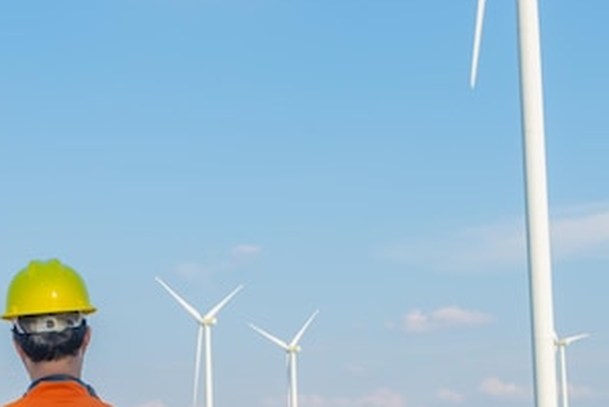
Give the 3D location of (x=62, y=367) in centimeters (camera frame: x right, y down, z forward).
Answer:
(-69, 47, 475)

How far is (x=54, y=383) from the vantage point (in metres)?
4.69

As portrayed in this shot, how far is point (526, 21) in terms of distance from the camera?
25.5 metres

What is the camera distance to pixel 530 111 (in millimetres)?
24787

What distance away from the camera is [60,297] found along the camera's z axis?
4.79 metres

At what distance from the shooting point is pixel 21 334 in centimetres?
481

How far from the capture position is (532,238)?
79.3 ft

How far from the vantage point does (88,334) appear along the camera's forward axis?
485 centimetres

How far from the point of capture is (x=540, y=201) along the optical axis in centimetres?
2427

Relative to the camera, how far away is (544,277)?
79.2ft
